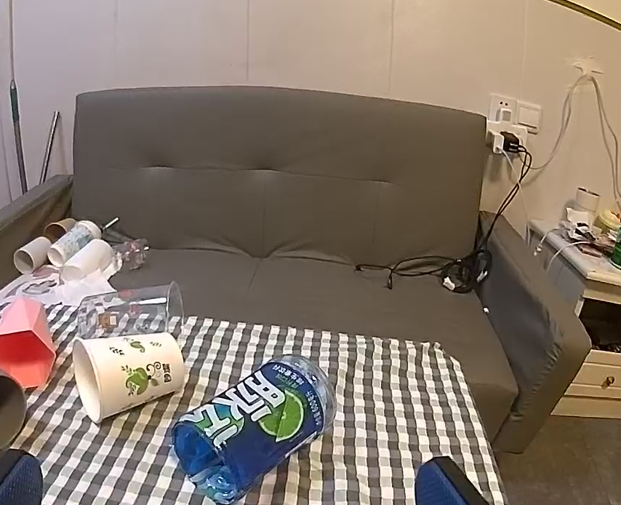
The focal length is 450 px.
please estimate depth for point (29, 278)
Measure in metres. Approximately 0.972 m.
Point (291, 335) is how far from the camera? Measure in metres. Approximately 0.480 m.
How distant is point (275, 38) from point (369, 210)? Measure in metres. Approximately 0.547 m.
What depth would a depth sensor at the camera report for point (211, 12)? Measure in metres. Approximately 1.142 m.
